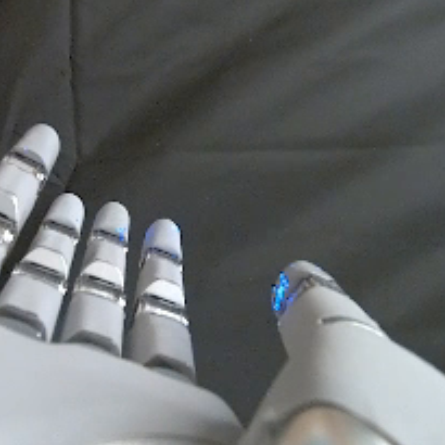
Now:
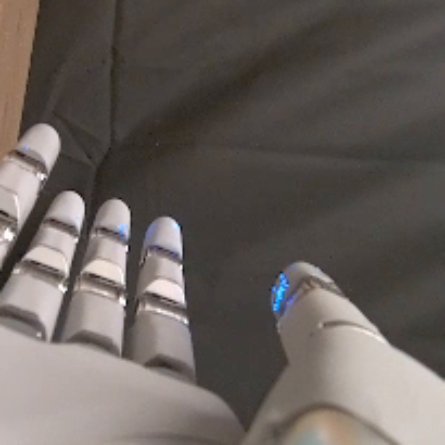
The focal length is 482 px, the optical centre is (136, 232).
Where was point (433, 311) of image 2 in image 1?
[426, 298]
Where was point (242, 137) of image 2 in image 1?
[214, 138]
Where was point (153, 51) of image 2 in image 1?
[113, 57]
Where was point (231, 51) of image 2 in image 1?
[194, 50]
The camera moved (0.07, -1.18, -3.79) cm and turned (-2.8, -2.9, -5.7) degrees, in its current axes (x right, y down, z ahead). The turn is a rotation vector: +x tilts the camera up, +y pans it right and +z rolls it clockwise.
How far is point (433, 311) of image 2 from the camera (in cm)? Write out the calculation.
In image 1: (426, 298)
Lens distortion: small, but non-square pixels can throw off triangulation
Estimated depth ≈ 66.3 cm
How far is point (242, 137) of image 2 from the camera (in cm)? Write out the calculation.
In image 1: (214, 138)
Lens distortion: small, but non-square pixels can throw off triangulation
Estimated depth ≈ 61.4 cm
